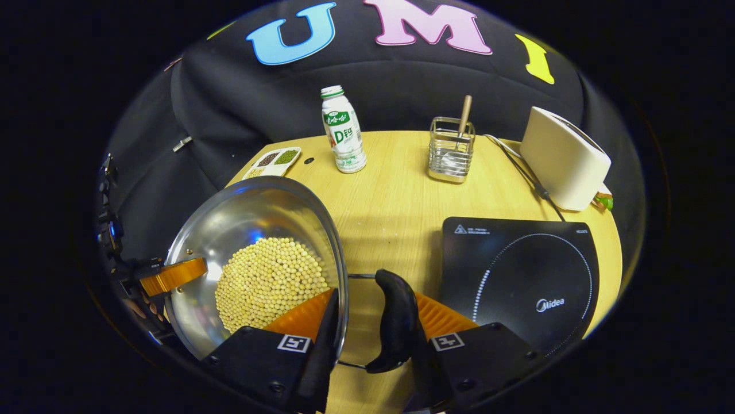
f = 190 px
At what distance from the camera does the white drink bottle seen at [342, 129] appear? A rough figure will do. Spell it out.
Thirty-one centimetres
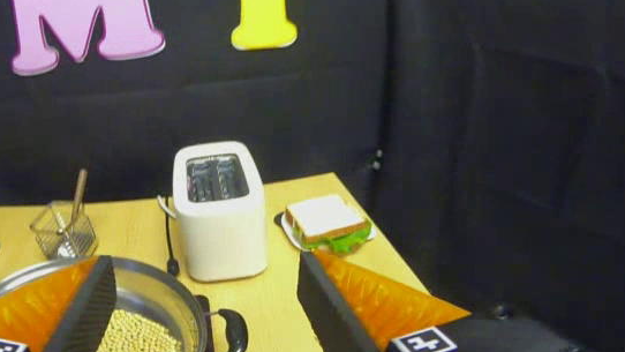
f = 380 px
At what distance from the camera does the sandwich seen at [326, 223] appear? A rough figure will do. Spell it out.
Sixty-one centimetres
